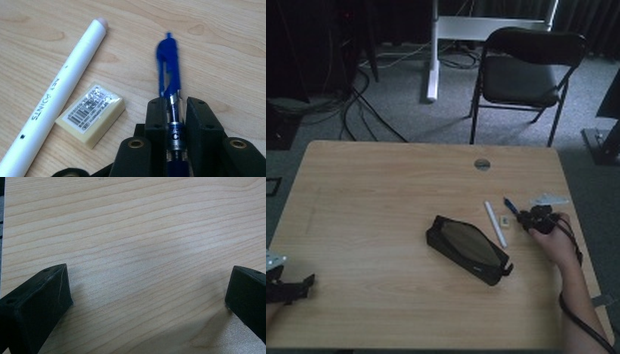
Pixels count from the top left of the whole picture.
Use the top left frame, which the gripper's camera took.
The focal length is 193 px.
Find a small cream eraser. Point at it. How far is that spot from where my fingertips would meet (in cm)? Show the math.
Where the fingertips would meet: at (172, 117), depth ≈ 11.2 cm
Small cream eraser: at (89, 114), depth ≈ 10.2 cm
Forward = object depth - fingertip depth = 10.2 - 11.2 = -1.0 cm
Right of the fingertips ≈ -4.4 cm
Down from the fingertips ≈ -0.2 cm
Total distance = sqrt(forward^2 + right^2 + down^2) = sqrt((-1.0)^2 + (-4.4)^2 + (-0.2)^2) = 4.5 cm
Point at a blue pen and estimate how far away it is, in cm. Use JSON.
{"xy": [169, 75], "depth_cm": 10.8}
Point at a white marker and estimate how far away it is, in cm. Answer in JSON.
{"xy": [43, 109], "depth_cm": 10.5}
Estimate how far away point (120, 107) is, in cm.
11.2
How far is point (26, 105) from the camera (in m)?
0.120
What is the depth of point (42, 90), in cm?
12.5
